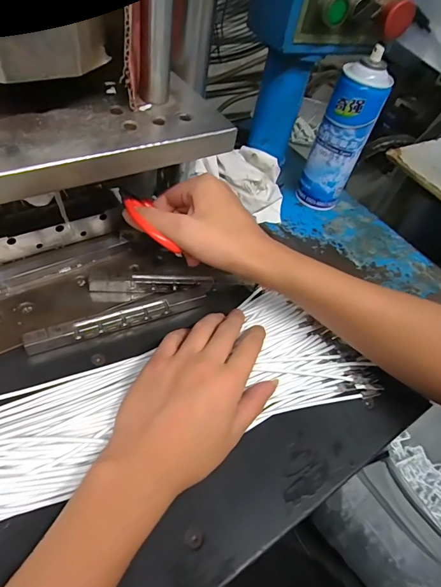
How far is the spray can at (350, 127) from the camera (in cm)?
50.8
